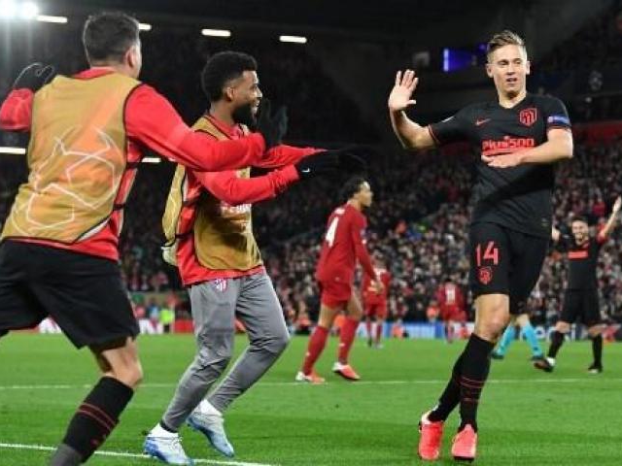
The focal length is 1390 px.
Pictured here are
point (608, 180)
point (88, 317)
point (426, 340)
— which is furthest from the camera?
point (608, 180)

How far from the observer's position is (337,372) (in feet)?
57.4

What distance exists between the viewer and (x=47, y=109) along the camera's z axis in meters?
6.33

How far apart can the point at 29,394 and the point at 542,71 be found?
125 feet

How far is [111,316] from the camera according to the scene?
6129mm

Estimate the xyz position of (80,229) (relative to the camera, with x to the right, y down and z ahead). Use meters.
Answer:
(-1.03, -0.02, 6.17)

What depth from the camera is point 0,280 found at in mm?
6209

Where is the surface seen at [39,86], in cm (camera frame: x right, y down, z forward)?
(-129, -69, 657)

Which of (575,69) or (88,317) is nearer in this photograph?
(88,317)

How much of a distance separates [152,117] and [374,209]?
46.0 metres

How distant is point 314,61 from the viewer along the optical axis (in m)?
57.7

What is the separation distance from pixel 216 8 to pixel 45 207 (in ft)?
150

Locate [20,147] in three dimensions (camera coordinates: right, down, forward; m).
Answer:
(-10.02, -2.97, 47.83)

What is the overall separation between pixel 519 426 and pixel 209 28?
142ft

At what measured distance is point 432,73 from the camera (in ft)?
182

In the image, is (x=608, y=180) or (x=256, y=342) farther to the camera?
(x=608, y=180)

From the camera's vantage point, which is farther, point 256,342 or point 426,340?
point 426,340

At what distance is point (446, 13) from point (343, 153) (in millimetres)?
47792

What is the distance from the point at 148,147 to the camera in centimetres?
624

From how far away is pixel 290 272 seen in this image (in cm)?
4728

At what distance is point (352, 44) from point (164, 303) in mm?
16033

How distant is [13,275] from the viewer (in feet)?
20.3

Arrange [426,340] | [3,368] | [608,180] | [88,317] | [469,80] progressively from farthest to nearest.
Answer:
[469,80] > [608,180] > [426,340] > [3,368] > [88,317]
